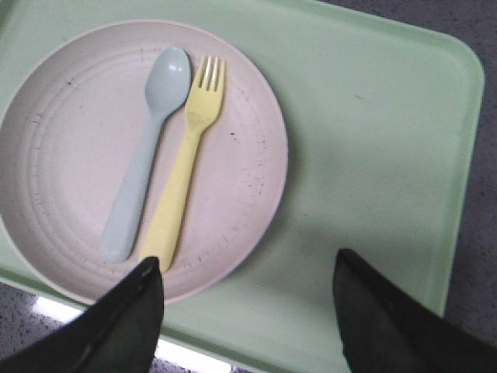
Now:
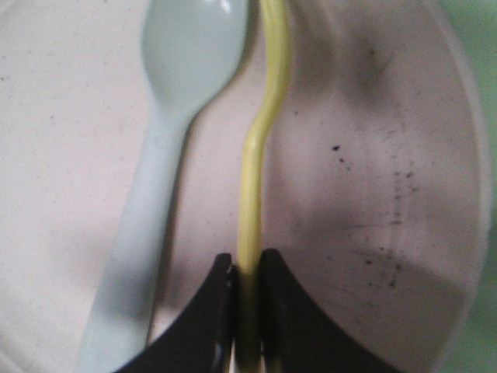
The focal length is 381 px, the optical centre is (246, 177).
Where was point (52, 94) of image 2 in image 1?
[102, 113]
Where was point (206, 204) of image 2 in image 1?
[171, 160]
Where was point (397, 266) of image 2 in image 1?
[261, 184]
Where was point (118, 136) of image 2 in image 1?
[131, 130]
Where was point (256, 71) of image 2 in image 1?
[195, 101]
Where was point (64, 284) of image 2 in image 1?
[98, 201]
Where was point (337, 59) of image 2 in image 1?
[230, 95]
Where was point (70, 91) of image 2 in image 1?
[111, 112]
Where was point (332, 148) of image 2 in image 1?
[230, 134]
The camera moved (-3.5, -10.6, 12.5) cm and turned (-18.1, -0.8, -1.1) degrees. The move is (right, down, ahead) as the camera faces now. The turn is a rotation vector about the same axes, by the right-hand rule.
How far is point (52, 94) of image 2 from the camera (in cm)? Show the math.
In image 1: (102, 113)
Lens distortion: small
Without the rotation = (102, 113) rotated by (18.1, 0.8, 1.1) degrees = (95, -25)
Parallax in y = -25 - 94 = -119 px
Pixels from centre = -25 - 177 = -202 px
Depth = (focal length * move down - pixels from centre * move ahead) / parallax = (381 * (-10.6) - (-202) * 12.5) / (-119) = (-4038.6 - (-2525)) / (-119) = -1513.6 / (-119) = 12.7 cm
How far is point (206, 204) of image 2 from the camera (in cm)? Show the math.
In image 1: (171, 160)
Lens distortion: small
Without the rotation = (171, 160) rotated by (18.1, 0.8, 1.1) degrees = (173, 32)
Parallax in y = 32 - 204 = -172 px
Pixels from centre = 32 - 177 = -145 px
Depth = (focal length * move down - pixels from centre * move ahead) / parallax = (381 * (-10.6) - (-145) * 12.5) / (-172) = (-4038.6 - (-1812.5)) / (-172) = -2226.1 / (-172) = 12.9 cm
